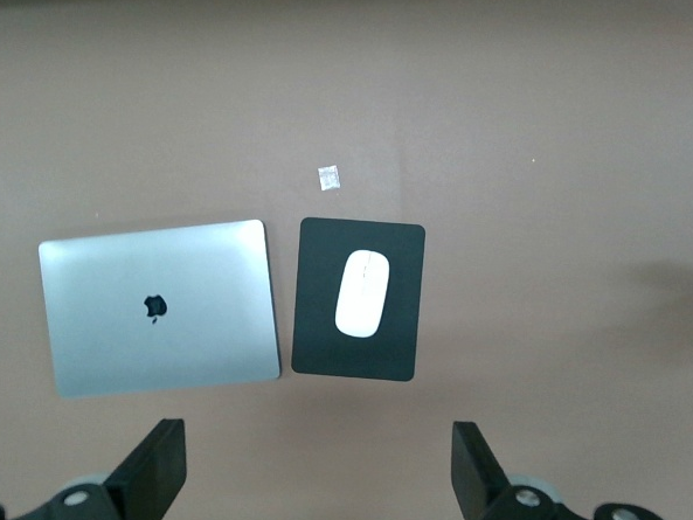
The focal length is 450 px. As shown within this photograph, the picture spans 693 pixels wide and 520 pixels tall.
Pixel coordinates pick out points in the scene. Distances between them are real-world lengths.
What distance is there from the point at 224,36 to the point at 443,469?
0.639 m

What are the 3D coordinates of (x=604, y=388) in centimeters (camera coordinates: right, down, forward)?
(34.1, 17.0, 59.1)

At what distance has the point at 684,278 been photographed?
0.580m

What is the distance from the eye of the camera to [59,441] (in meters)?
0.619

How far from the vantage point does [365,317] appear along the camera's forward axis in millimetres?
594

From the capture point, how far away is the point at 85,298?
1.955 ft

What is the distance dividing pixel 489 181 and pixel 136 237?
465mm

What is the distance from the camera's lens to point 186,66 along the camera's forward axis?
23.16 inches

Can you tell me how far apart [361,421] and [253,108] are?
43.7 cm

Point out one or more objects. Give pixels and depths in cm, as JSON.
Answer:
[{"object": "small tag", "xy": [331, 178], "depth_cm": 59.0}]

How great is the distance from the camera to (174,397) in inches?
24.04

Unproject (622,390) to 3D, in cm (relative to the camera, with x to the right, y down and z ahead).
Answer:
(36.4, 17.3, 59.0)

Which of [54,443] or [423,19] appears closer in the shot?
[423,19]

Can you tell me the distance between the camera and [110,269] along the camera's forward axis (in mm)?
593

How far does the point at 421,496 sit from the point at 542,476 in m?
0.165

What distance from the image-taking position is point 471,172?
0.583 meters
